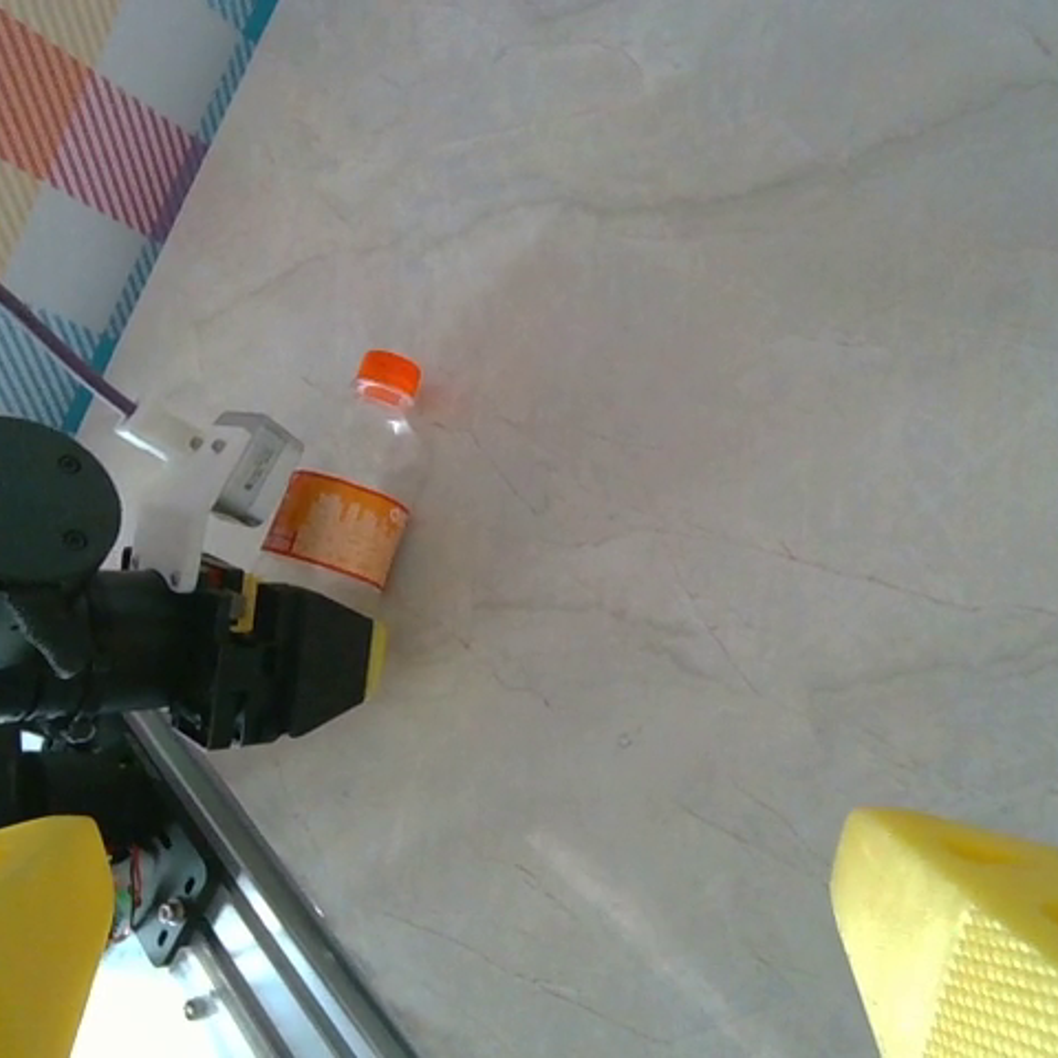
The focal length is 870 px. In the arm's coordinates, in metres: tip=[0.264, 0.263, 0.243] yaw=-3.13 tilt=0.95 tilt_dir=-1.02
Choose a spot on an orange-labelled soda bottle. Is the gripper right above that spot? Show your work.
Orange-labelled soda bottle: pixel (338, 523)
Going straight down, the gripper lands at: (901, 824)
Error right in the image ~ -0.206 m
Error up in the image ~ 0.130 m
Image right, in the arm's axes = (cos(yaw), sin(yaw)) = (cos(-3.13), sin(-3.13)) = (-1.000, -0.012)
Image up, in the arm's axes = (-sin(yaw), cos(yaw)) = (0.012, -1.000)
Move = error right * image right + error up * image up = -0.206 * (-1.000, -0.012) + 0.130 * (0.012, -1.000) = (0.208, -0.128) m
New position = tip + move = (0.264, 0.263) + (0.208, -0.128) = (0.472, 0.135) m
Distance to move = sqrt(0.208**2 + (-0.128)**2) = 0.244 m
Lined up (within 0.02 m)? 0.244 >= 0.02, so no
